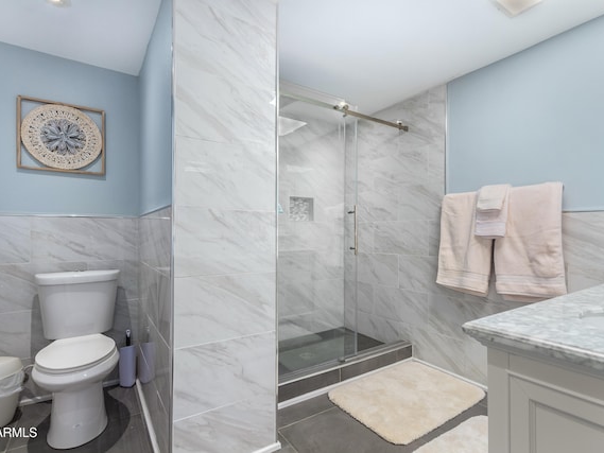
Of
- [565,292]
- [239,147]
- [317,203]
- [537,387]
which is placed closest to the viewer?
[537,387]

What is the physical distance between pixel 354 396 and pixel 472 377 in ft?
3.06

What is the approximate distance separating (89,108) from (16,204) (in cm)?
82

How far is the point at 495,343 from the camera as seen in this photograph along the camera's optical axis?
73 centimetres

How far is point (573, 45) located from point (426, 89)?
0.95m

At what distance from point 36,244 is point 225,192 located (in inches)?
61.4

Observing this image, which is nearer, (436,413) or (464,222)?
(436,413)

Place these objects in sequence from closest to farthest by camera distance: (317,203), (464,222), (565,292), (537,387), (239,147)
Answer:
(537,387), (239,147), (565,292), (464,222), (317,203)

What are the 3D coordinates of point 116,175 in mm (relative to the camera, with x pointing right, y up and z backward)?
(-1435, 395, -2332)

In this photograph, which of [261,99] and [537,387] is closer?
[537,387]

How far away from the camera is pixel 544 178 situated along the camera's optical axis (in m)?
1.91

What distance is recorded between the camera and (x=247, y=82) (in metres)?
1.51

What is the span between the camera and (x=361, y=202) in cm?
315

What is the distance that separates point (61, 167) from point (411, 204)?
8.98ft

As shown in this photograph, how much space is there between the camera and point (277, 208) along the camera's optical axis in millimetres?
1613

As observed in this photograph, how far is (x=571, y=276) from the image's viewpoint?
1.79 meters

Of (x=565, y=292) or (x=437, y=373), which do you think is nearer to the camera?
(x=565, y=292)

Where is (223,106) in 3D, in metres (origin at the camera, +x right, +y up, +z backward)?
(-0.38, 0.58, -1.44)

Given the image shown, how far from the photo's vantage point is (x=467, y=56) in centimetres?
207

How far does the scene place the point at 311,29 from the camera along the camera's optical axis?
181 cm

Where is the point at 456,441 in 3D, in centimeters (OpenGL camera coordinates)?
(82, -114, -160)

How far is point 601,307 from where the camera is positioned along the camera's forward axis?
37.1 inches

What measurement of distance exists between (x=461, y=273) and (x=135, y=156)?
2.66 metres
